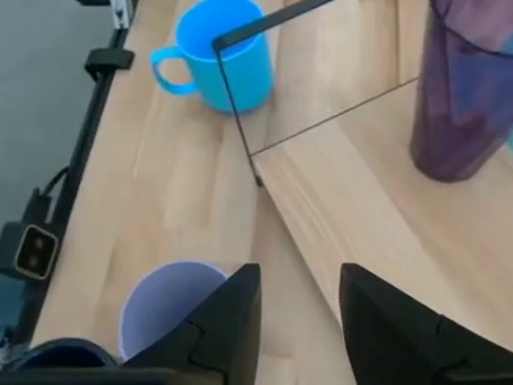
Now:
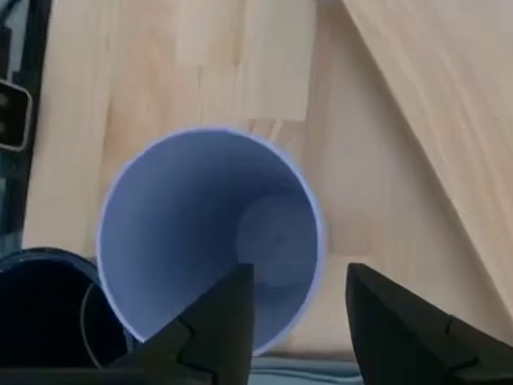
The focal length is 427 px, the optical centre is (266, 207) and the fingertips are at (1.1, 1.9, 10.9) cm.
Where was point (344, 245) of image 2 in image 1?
[273, 349]
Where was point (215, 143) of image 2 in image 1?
[193, 267]
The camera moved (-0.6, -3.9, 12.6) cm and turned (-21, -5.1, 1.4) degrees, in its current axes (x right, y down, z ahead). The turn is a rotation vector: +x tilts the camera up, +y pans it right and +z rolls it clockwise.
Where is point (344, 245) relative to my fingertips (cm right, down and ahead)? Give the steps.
In image 1: (273, 349)
Lens distortion: small
Without the rotation = (273, 349) rotated by (21, 5.1, -1.4) degrees = (312, 187)
Disparity in y = 187 - 245 = -58 px
Pixels from centre = 187 - 207 = -20 px
Depth = (focal length · move down - pixels from centre · move ahead) / disparity = (427 · (-3.9) - (-20) · 12.6) / (-58) = (-1665.3 - (-252)) / (-58) = -1413.3 / (-58) = 24.4 cm
Right of the camera = (x - centre x) · depth / focal length = (344 - 266) · 24.4 / 427 = 4.5 cm
Down from the camera = (y - centre y) · depth / focal length = (245 - 207) · 24.4 / 427 = 2.2 cm
Offset = (right, down, depth) - fingertips = (4.5, 2.2, 24.4) - (1.1, 1.9, 10.9) = (3.4, 0.3, 13.5) cm
Between the fingers? no
